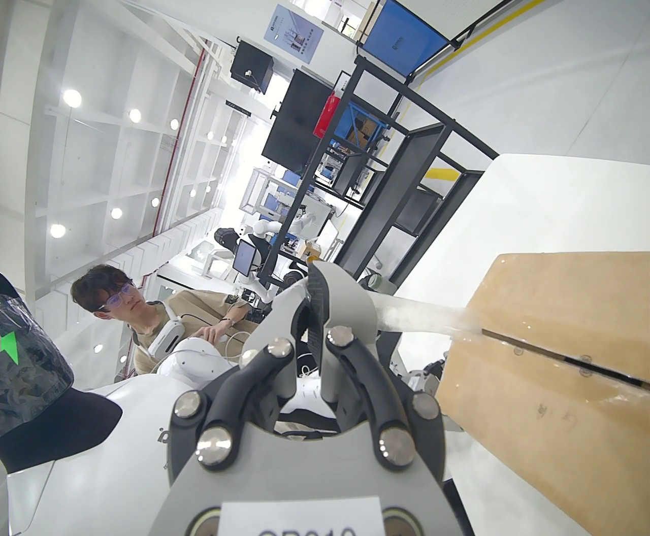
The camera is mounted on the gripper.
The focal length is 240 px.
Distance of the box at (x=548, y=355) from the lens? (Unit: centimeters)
24.1
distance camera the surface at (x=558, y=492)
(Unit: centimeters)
18.6
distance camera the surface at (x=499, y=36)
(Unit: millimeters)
1867
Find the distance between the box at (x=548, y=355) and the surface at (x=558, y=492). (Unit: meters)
0.120
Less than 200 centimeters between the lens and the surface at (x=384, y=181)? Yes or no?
Yes.
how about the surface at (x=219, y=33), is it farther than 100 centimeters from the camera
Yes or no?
Yes.
